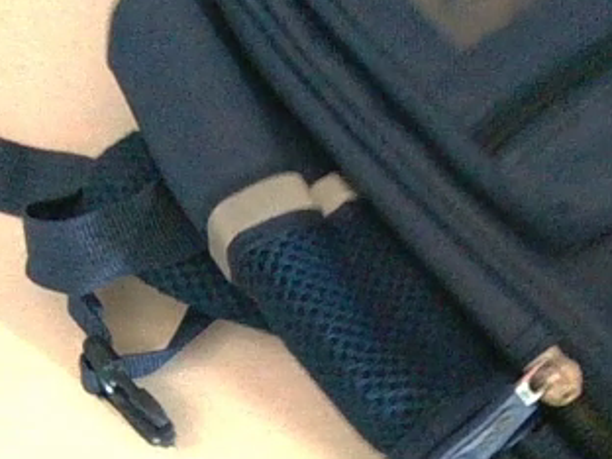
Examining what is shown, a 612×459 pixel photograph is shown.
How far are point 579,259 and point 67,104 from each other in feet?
0.622

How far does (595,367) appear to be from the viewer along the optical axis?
179 mm

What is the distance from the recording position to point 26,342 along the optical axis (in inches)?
10.32

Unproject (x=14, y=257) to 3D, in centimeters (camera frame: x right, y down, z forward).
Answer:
(-9.9, 1.0, 27.2)

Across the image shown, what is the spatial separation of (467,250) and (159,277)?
0.091m

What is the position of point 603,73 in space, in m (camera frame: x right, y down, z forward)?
(0.079, -0.041, 0.203)

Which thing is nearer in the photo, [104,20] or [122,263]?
[122,263]

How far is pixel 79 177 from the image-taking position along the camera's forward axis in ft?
0.906

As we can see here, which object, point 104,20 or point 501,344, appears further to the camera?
point 104,20

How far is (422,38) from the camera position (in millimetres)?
216

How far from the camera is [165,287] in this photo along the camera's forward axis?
231 mm

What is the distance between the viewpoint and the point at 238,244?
0.648ft

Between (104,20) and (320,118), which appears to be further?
(104,20)

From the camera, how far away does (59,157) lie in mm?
280

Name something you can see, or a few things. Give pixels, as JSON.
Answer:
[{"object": "black net pocket", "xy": [365, 332]}]

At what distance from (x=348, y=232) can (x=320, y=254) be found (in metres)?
0.011

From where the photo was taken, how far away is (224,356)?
9.94 inches

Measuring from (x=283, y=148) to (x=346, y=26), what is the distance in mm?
38
